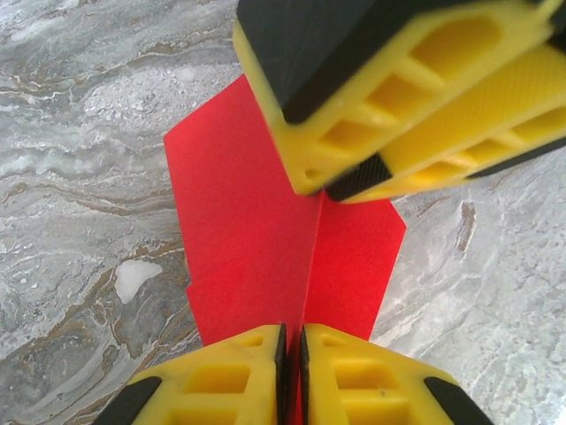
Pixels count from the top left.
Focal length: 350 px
depth at the surface at [389, 227]: 15.1cm
the surface at [167, 350] to the surface at [389, 227] straight line: 10.6cm
farthest of the surface at [332, 129] and the surface at [193, 314]: The surface at [193, 314]
the surface at [72, 272] camera depth: 16.0cm
the surface at [111, 367] distance from lens: 13.9cm
the surface at [105, 336] distance from lens: 14.5cm
lens-to-surface at [167, 350] distance: 14.0cm
true distance the surface at [72, 272] to the surface at [111, 367]: 5.0cm
